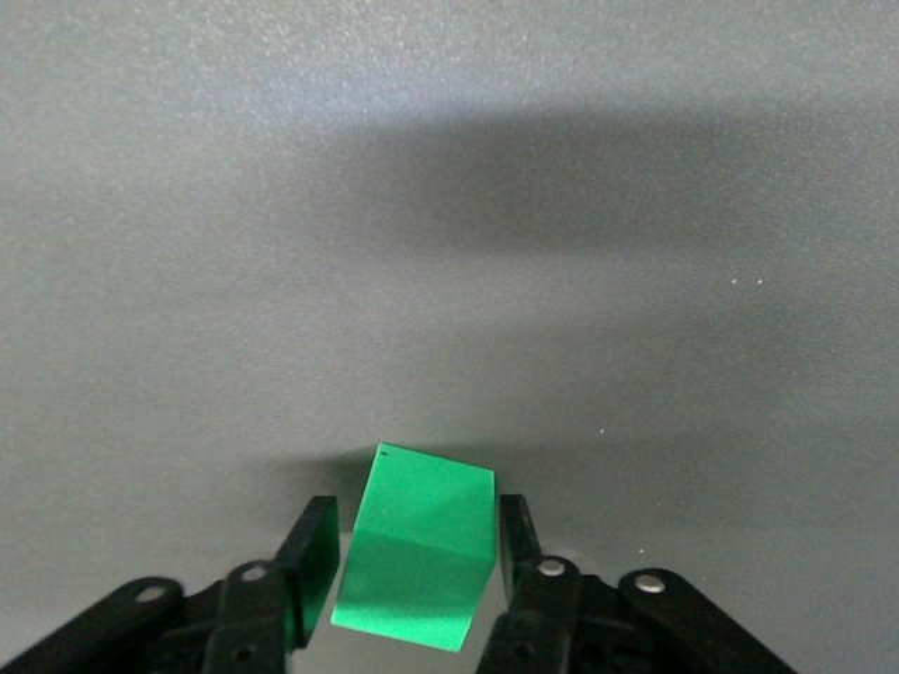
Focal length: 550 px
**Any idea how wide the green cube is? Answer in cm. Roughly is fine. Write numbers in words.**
three centimetres

